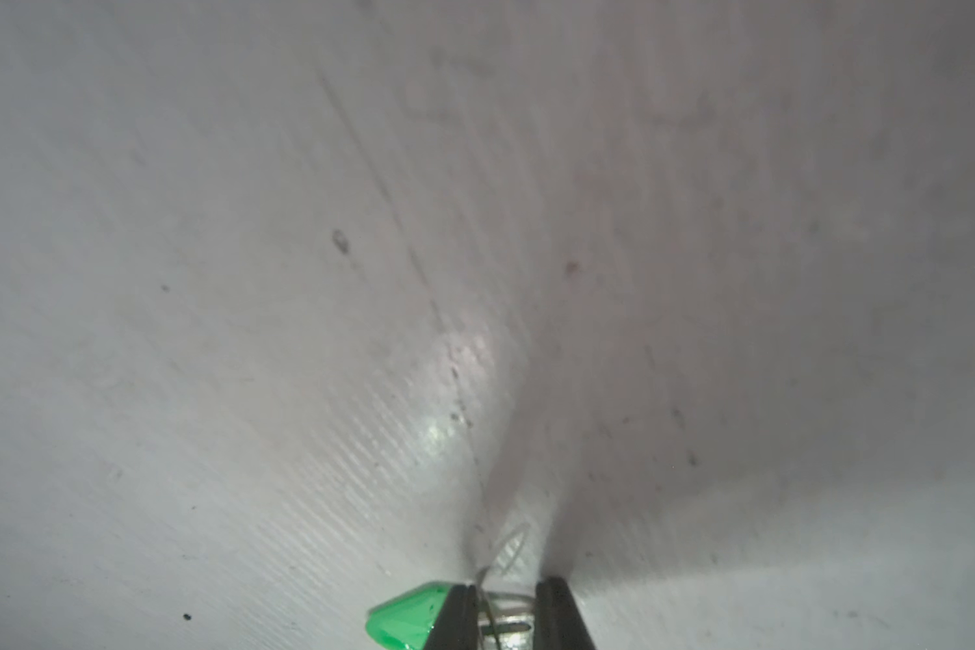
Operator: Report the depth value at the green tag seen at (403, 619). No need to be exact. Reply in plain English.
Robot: Looks like 12 cm.
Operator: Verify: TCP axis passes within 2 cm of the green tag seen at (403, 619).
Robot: no
